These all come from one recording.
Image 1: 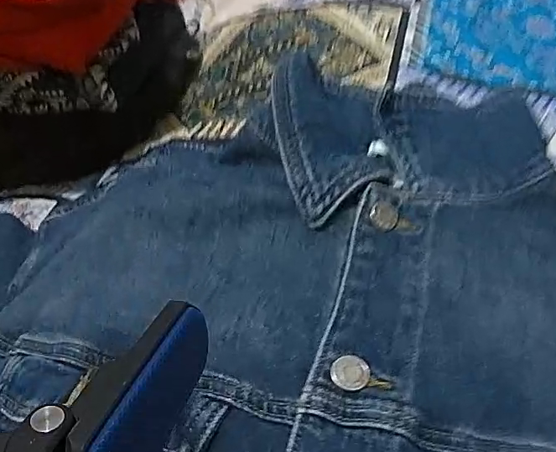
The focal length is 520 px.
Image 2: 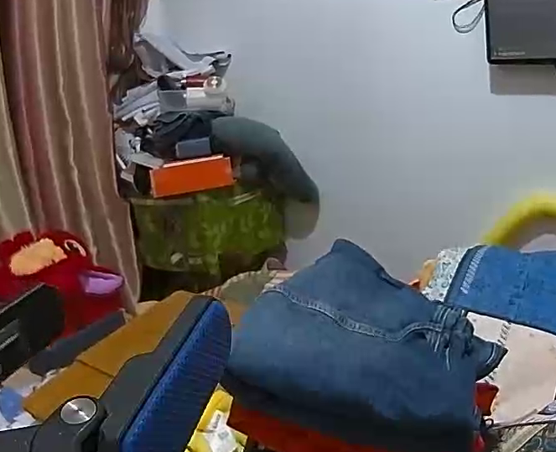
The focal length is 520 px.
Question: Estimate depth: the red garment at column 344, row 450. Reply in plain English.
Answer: Close to 42.8 centimetres.

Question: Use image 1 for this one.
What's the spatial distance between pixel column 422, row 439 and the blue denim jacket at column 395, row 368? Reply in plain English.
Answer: About 3.4 centimetres, straight-line.

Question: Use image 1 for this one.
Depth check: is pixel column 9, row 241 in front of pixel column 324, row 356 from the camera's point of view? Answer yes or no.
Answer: No

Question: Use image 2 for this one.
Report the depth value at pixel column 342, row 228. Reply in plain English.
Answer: Roughly 190.4 centimetres.

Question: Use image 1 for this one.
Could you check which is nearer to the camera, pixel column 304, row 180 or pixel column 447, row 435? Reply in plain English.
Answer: It's pixel column 447, row 435.

